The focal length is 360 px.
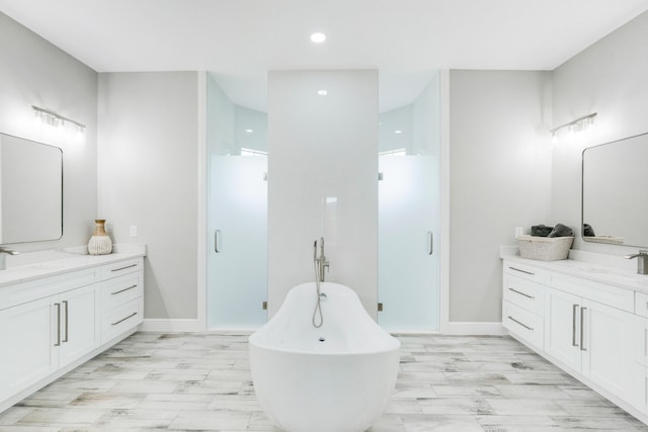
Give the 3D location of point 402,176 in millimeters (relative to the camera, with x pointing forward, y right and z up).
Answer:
(3658, 804, 405)

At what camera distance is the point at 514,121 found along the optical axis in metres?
3.47

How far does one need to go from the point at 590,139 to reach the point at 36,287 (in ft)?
13.8

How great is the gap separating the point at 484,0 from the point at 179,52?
2.43 metres

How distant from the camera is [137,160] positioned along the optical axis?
3539 millimetres

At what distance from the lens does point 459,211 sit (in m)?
3.47

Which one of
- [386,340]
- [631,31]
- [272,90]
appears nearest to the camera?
[386,340]

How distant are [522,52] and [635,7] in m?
0.78

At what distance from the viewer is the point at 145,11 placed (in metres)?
2.49

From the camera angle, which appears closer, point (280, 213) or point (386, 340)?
point (386, 340)

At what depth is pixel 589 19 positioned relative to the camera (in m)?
2.56

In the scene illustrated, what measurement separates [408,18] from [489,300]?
261cm

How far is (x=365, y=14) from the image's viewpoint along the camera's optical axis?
251 cm

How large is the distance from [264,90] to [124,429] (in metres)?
3.18

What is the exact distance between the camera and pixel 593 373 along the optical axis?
2.28 meters

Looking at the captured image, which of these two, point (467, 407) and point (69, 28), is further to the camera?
point (69, 28)

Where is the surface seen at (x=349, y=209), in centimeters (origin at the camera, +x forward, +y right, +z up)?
(341, 25, 6)

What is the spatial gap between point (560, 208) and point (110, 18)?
4.03m

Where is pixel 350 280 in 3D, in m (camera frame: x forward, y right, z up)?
(3.43, 0.26, -0.62)

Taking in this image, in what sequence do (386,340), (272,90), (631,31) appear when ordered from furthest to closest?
(272,90) > (631,31) > (386,340)

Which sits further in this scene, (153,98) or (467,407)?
(153,98)

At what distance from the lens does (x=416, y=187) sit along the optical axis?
3.66m

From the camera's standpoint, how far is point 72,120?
3.13m
